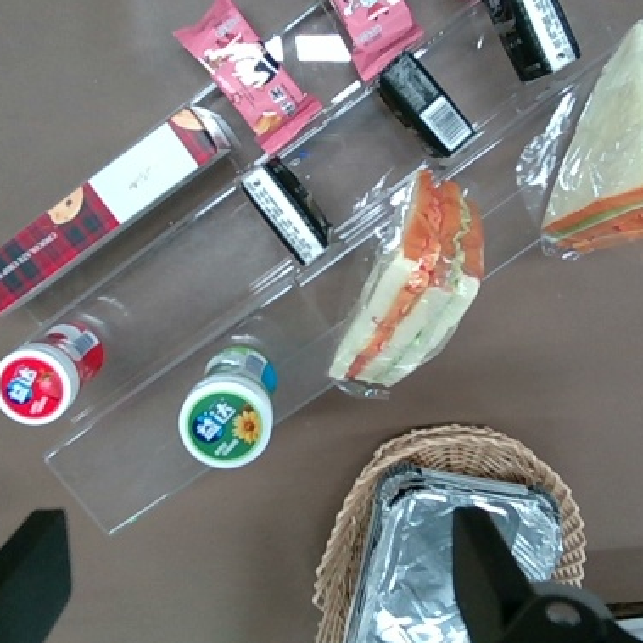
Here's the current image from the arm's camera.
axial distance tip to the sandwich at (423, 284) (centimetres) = 19.7
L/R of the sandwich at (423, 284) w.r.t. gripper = right
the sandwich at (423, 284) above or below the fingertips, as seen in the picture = above
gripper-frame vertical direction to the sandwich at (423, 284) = up
